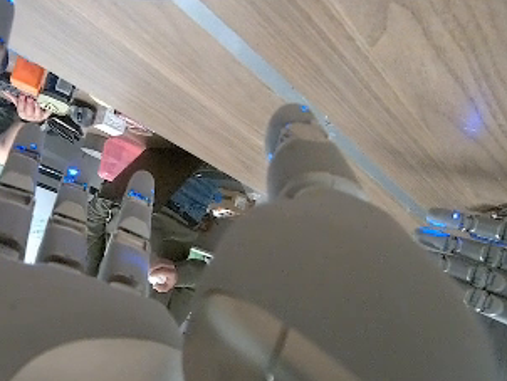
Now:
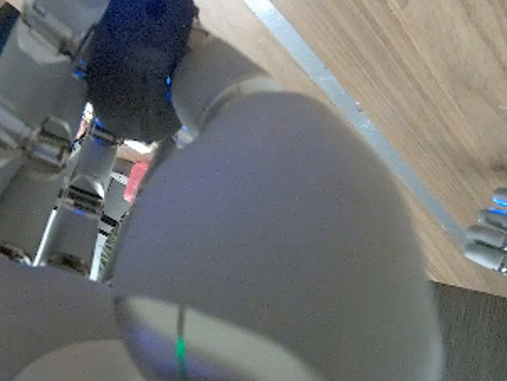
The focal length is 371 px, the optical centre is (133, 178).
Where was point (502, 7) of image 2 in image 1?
[473, 52]
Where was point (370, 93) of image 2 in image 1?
[338, 109]
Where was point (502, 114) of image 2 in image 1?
[468, 134]
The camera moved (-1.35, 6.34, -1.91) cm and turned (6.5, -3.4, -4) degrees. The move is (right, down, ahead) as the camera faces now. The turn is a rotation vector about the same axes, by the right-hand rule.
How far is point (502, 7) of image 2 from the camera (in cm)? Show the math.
In image 1: (473, 52)
Lens distortion: small, but non-square pixels can throw off triangulation
Estimated depth ~ 21.2 cm
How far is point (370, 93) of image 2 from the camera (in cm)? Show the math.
In image 1: (338, 109)
Lens distortion: small, but non-square pixels can throw off triangulation
Estimated depth ~ 32.3 cm
